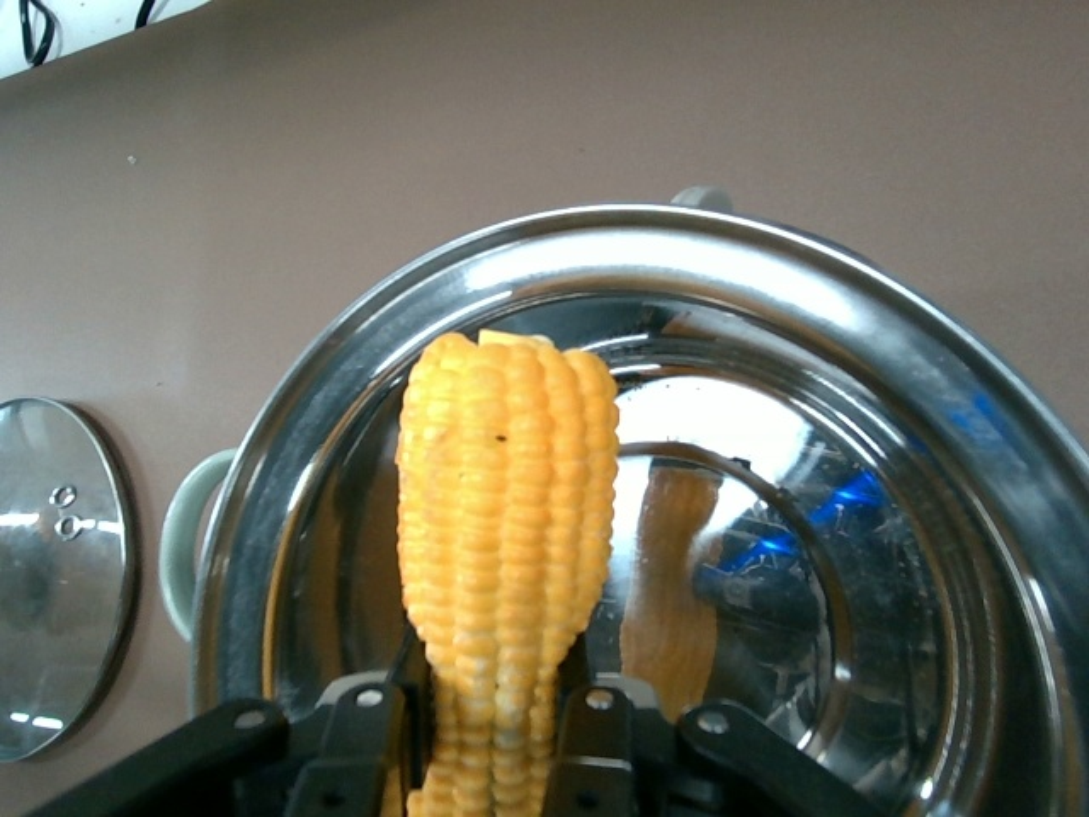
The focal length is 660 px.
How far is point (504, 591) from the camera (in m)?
0.126
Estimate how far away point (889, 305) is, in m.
0.149
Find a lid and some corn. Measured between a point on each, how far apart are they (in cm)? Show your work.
Lid: pixel (65, 528), depth ≈ 43.2 cm
Corn: pixel (507, 446), depth ≈ 12.5 cm
Difference across the image ≈ 32.0 cm
Depth difference = 43.2 − 12.5 = 30.7 cm
Total distance = √(difference across the image² + depth difference²) = √(32.0² + 30.7²) = 44.3 cm
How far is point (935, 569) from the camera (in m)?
0.168
